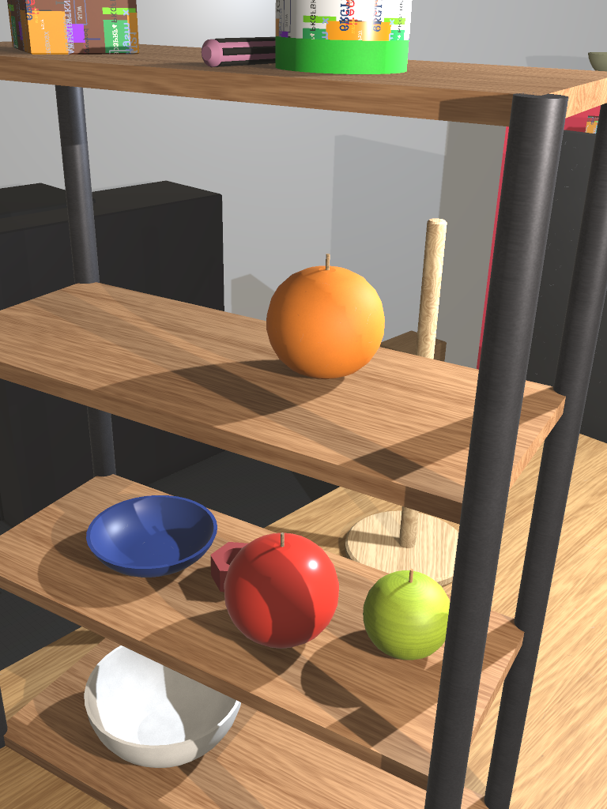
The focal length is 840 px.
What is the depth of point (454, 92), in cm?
34.5
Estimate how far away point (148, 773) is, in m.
0.728
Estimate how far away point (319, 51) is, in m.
0.402
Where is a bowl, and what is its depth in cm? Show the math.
Position in the image: (154, 711)
Edges: (86, 685), (214, 746)
Span in the image = sqrt((214 - 86)**2 + (746 - 685)**2) = 142 px
True span ~ 12.9 cm
Distance = focal length * true span / span in the image = 840 * 12.9 / 142 = 76.3 cm
